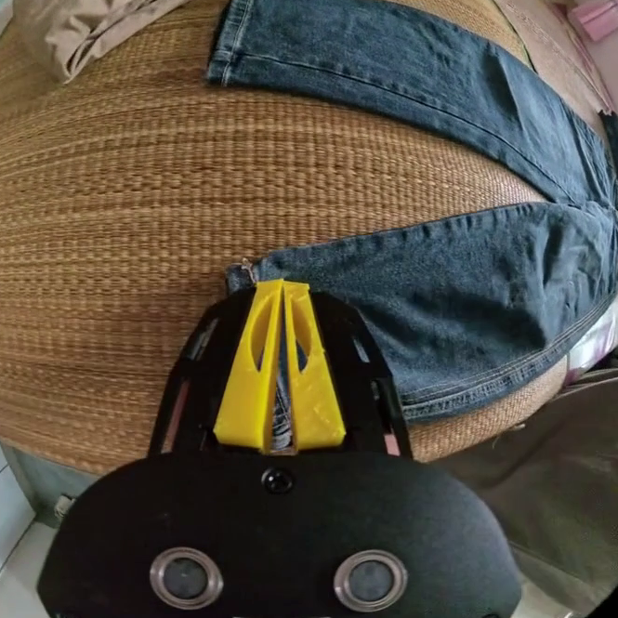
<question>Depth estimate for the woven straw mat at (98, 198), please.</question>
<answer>21 centimetres</answer>
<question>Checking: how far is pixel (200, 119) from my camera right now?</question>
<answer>22 centimetres</answer>
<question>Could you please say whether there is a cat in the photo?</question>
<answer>No, there isn't.</answer>
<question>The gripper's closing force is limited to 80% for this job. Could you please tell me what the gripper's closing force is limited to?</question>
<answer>80%</answer>
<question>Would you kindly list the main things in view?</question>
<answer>Blue jeans, woven mat, beige cloth, black gripper with yellow fingers</answer>
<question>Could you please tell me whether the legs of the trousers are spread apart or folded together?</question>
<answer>Spread apart</answer>
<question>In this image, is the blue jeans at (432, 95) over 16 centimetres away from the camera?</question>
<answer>yes</answer>
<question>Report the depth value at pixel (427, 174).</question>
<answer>30 centimetres</answer>
